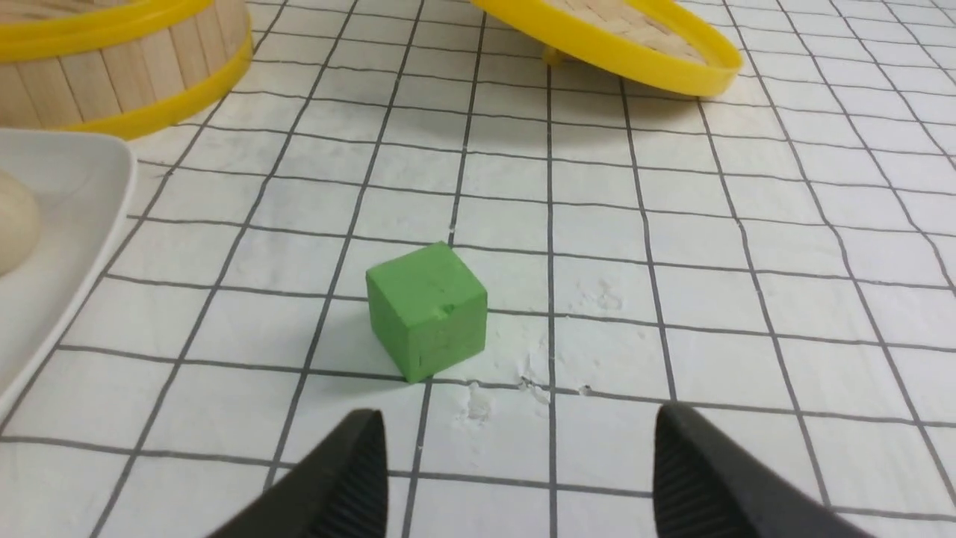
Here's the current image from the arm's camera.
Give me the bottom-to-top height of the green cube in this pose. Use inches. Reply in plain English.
Its top is 1.4 inches up.
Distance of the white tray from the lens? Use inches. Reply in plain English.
The depth is 12.3 inches.
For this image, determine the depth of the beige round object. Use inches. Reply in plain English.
I'd estimate 10.7 inches.
